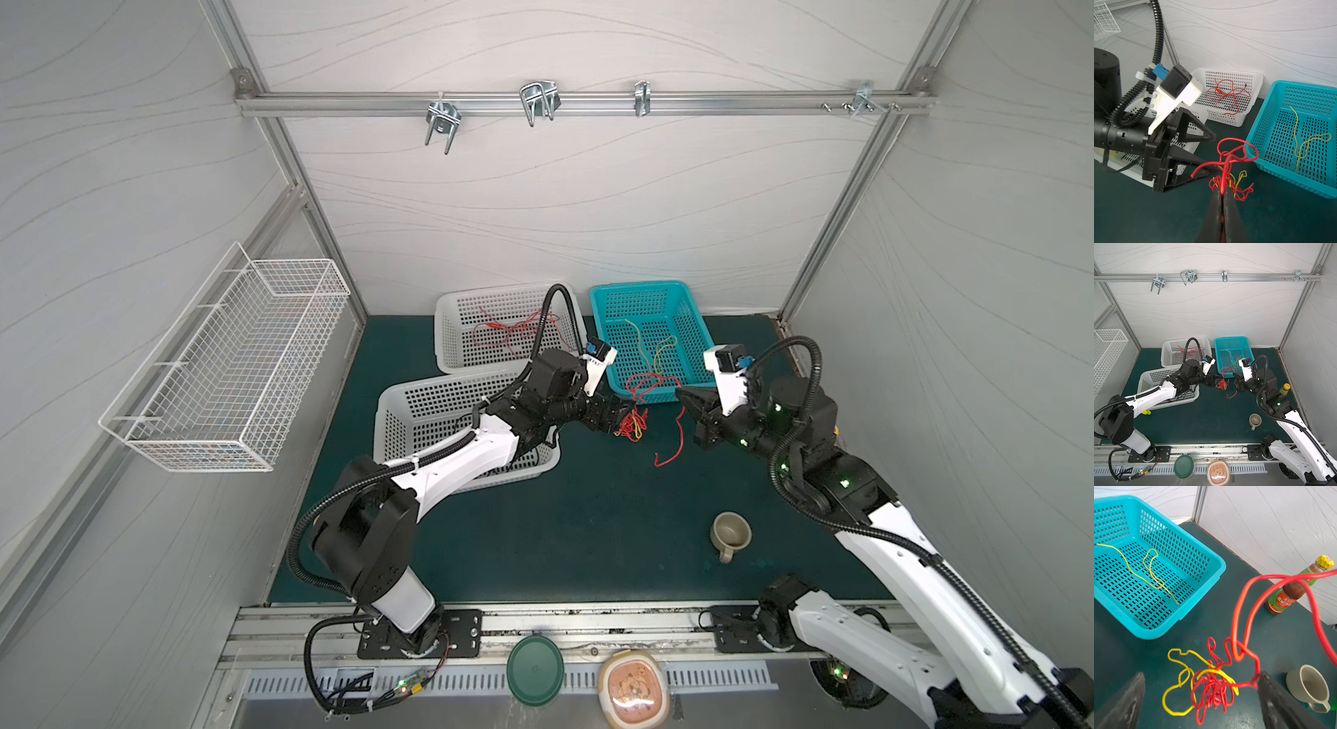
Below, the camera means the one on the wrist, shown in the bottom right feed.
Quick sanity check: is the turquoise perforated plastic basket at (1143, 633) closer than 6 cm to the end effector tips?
nope
